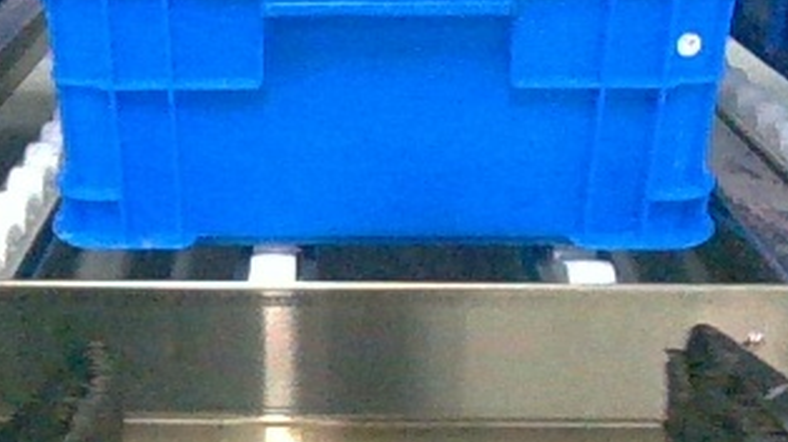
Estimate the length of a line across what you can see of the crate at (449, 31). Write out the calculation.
Real span ≈ 29.1 cm
Edge pixels: (51, 31), (726, 31)
Apparent span = 726 - 51 = 675 px
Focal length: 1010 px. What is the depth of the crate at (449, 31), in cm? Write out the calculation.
Distance = focal length · real span / apparent span = 1010 · 29.1 / 675 = 43.5 cm
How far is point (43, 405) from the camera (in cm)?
8.9
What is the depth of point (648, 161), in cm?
45.2
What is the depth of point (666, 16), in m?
0.425
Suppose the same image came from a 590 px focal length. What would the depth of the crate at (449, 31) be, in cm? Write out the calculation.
Distance = focal length · real span / apparent span = 590 · 29.1 / 675 = 25.4 cm
